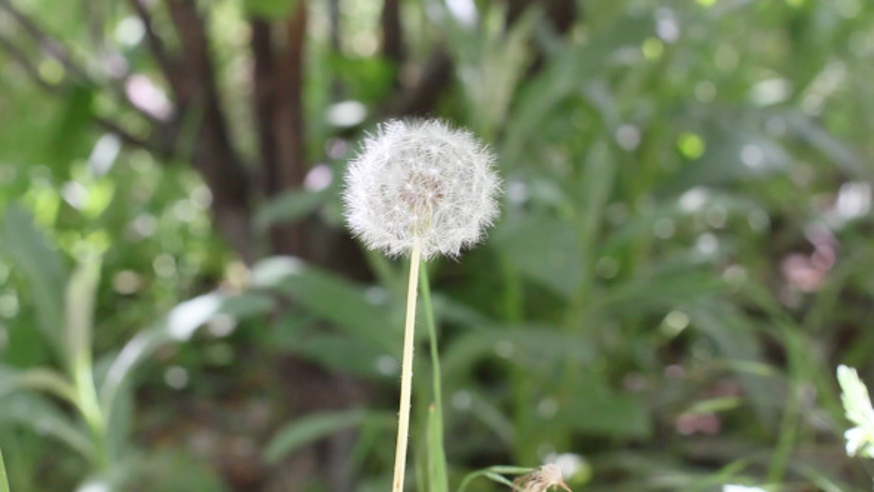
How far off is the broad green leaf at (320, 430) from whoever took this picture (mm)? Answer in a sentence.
Measured from the camera, the broad green leaf at (320, 430) is 665 mm away.
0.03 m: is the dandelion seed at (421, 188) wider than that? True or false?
true
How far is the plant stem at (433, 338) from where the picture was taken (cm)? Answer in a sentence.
Looking through the camera, the plant stem at (433, 338) is about 42.4 cm away.
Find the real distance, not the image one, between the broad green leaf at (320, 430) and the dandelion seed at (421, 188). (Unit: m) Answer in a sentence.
The 3D distance between the broad green leaf at (320, 430) and the dandelion seed at (421, 188) comes to 0.282 m.
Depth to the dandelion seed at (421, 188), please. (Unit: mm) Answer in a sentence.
The dandelion seed at (421, 188) appears at a camera distance of 407 mm.
